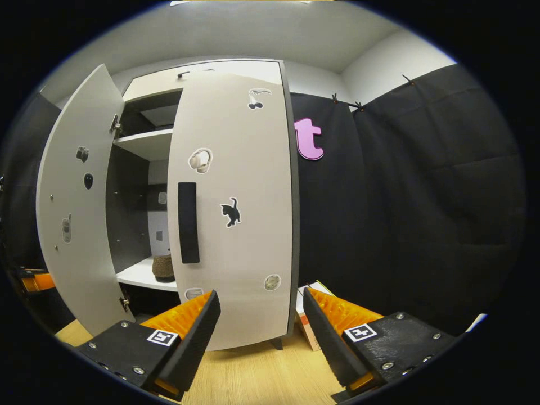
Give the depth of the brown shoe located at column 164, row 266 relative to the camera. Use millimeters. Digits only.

407

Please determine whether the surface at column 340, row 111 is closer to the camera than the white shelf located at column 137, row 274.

no

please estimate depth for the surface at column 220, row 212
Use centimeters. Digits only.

34

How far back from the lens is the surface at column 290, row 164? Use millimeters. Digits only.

407

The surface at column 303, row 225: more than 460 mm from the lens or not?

yes

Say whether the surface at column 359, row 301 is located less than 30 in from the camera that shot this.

no

